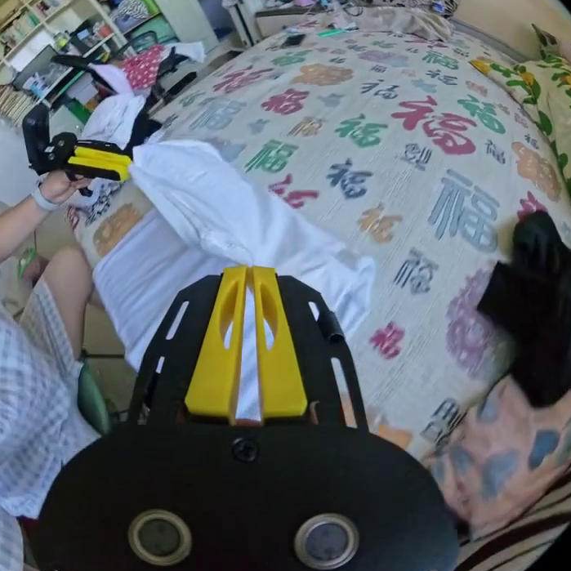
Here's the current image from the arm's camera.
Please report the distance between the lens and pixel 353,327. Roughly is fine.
12 inches

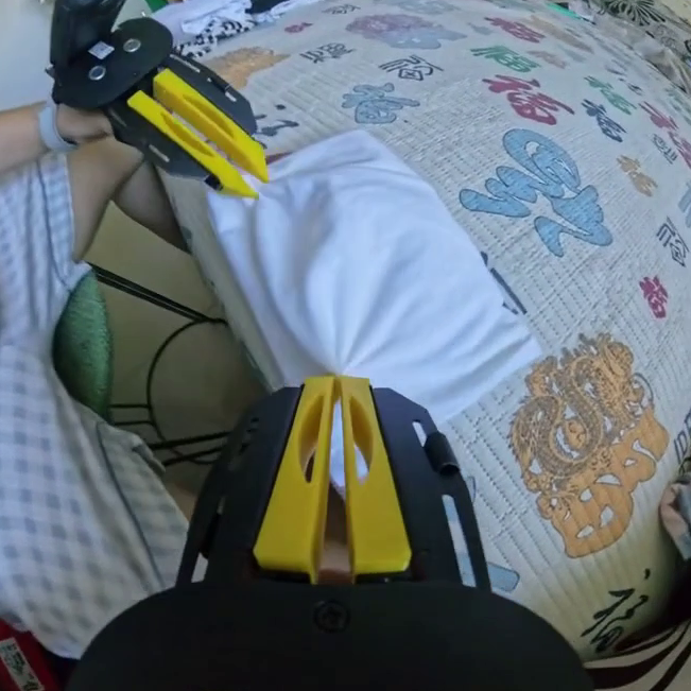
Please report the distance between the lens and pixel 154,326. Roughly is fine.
30 inches

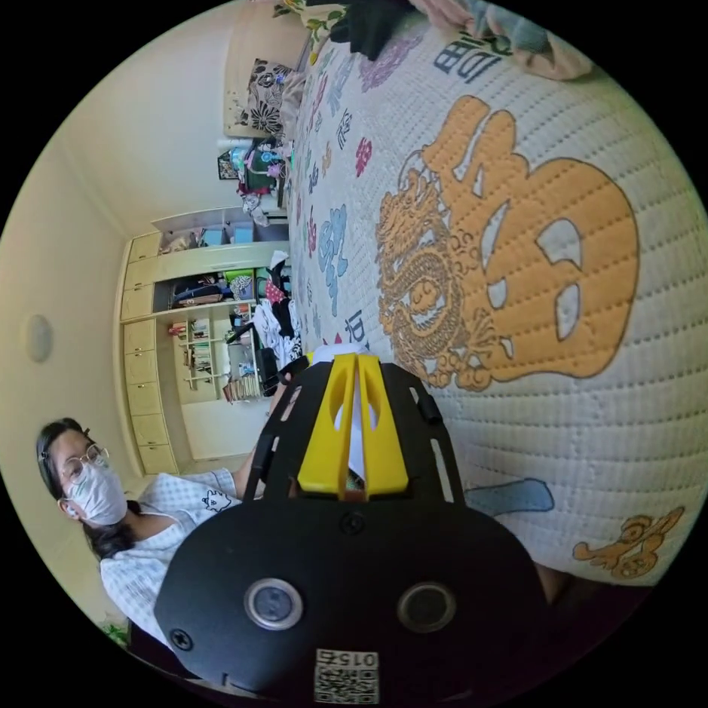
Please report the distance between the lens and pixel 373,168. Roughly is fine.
6 inches

